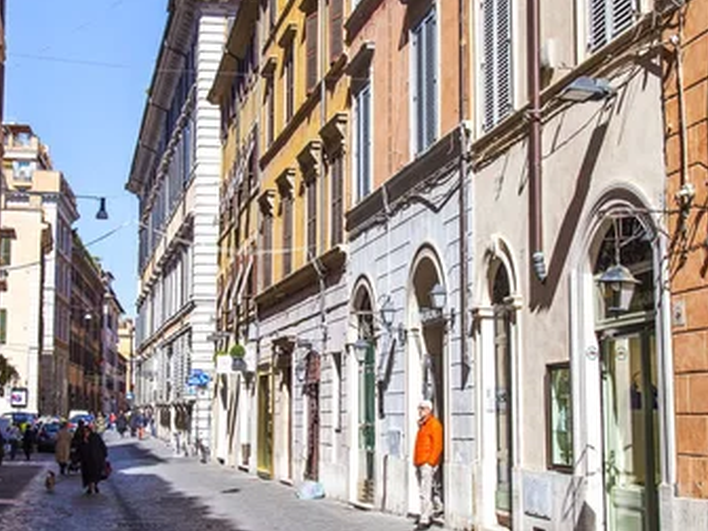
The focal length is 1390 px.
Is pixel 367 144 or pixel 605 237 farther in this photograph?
pixel 367 144

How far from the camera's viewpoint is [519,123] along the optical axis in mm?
15863

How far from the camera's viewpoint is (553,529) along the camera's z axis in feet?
48.0

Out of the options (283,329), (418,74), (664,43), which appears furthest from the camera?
(283,329)

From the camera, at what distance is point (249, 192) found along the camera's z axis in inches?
1520

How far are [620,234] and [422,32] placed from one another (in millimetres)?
7873

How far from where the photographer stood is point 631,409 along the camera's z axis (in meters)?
13.3

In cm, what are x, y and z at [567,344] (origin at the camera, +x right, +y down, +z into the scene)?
(221, 81, 1444)

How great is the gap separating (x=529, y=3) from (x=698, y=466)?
629cm

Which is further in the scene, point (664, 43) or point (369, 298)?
point (369, 298)

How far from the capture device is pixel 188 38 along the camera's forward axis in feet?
181

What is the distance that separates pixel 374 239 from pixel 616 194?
10247mm

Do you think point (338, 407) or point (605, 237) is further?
point (338, 407)

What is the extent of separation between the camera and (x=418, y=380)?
20.2m

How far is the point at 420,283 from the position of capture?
801 inches

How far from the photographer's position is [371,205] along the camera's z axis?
76.4 ft

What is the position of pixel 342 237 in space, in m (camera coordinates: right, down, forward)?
(-0.22, -0.53, 25.96)

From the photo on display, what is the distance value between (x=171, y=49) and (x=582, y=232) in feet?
152

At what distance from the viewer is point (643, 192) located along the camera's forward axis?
1238cm

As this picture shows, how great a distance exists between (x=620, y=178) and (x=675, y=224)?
1234 millimetres

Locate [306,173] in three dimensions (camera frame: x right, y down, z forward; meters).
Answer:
(-1.02, -1.96, 29.66)

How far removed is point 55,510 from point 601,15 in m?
12.8

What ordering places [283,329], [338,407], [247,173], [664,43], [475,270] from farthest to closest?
[247,173] → [283,329] → [338,407] → [475,270] → [664,43]
